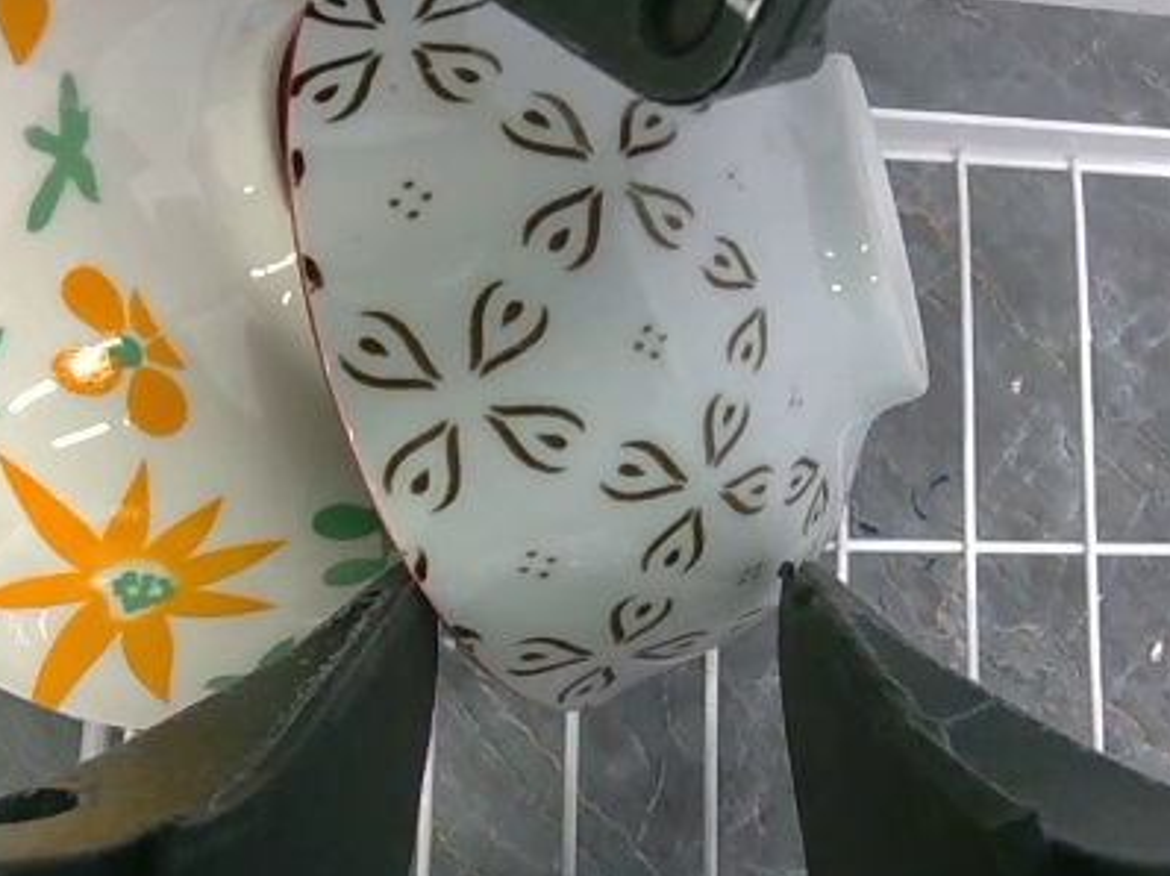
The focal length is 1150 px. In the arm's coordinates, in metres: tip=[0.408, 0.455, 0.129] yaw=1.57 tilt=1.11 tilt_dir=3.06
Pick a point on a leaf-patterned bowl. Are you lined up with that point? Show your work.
Leaf-patterned bowl: pixel (615, 324)
Spot straight below the gripper: (605, 597)
Error right in the image ≈ -0.004 m
Error up in the image ≈ 0.026 m
Image right, in the arm's axes = (cos(yaw), sin(yaw)) = (cos(1.57), sin(1.57)) = (0.001, 1.000)
Image up, in the arm's axes = (-sin(yaw), cos(yaw)) = (-1.000, 0.001)
Move = error right * image right + error up * image up = -0.004 * (0.001, 1.000) + 0.026 * (-1.000, 0.001) = (-0.026, -0.004) m
New position = tip + move = (0.408, 0.455) + (-0.026, -0.004) = (0.382, 0.451) m
Distance to move = sqrt((-0.026)^2 + (-0.004)^2) = 0.026 m
Lined up (within 0.02 m)? 0.026 >= 0.02, so no
